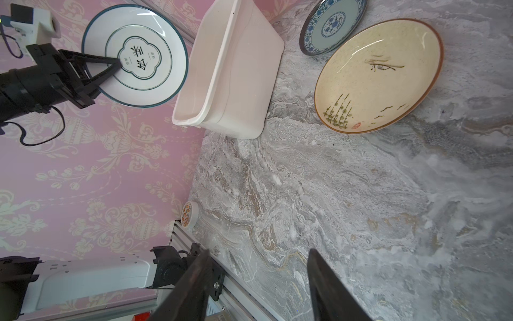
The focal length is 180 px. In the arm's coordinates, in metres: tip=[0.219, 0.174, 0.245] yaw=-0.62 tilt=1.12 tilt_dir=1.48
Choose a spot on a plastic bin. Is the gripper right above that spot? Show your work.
Plastic bin: at (237, 49)
Spot straight below the gripper: (383, 251)
Error right in the image ≈ -0.149 m
Error up in the image ≈ 0.373 m
Image right, in the arm's axes = (cos(yaw), sin(yaw)) = (cos(-0.62), sin(-0.62)) = (0.814, -0.581)
Image up, in the arm's axes = (-sin(yaw), cos(yaw)) = (0.581, 0.814)
Move = error right × image right + error up × image up = -0.149 × (0.814, -0.581) + 0.373 × (0.581, 0.814) = (0.095, 0.390) m
Goal = tip + move = (0.219, 0.174) + (0.095, 0.390) = (0.314, 0.564) m
Distance to move = √(0.095² + 0.390²) = 0.401 m
Lined up (within 0.02 m)? 0.401 ≥ 0.02, so no
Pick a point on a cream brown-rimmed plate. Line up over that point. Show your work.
Cream brown-rimmed plate: at (378, 76)
Spot straight below the gripper: (383, 251)
Error right in the image ≈ 0.057 m, after correcting for the viewing angle (in raw pixels, the point is left of the landing spot)
Error up in the image ≈ 0.249 m
Image right, in the arm's axes = (cos(yaw), sin(yaw)) = (cos(-0.62), sin(-0.62)) = (0.814, -0.581)
Image up, in the arm's axes = (-sin(yaw), cos(yaw)) = (0.581, 0.814)
Move = error right × image right + error up × image up = 0.057 × (0.814, -0.581) + 0.249 × (0.581, 0.814) = (0.191, 0.170) m
Goal = tip + move = (0.219, 0.174) + (0.191, 0.170) = (0.410, 0.344) m
Distance to move = √(0.191² + 0.170²) = 0.256 m
Already lined up (within 0.02 m)? 0.256 ≥ 0.02, so no
